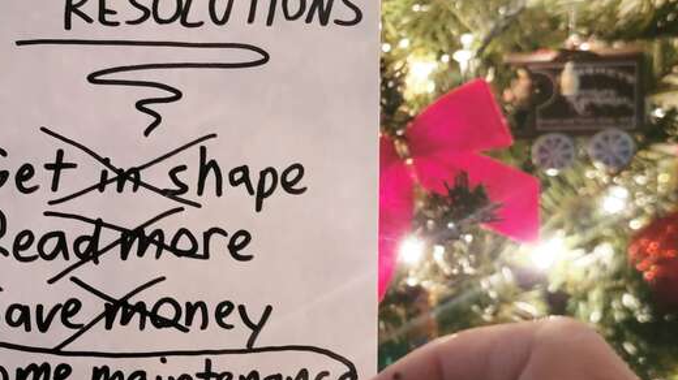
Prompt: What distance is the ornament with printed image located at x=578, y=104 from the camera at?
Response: 16.7 in

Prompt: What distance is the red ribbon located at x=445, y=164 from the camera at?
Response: 16.1 in

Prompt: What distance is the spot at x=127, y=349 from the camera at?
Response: 12.3 in

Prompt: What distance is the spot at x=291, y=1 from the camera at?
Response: 12.7 in

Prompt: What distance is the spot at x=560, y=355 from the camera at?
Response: 10.4 in

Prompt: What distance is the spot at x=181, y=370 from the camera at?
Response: 12.3 in

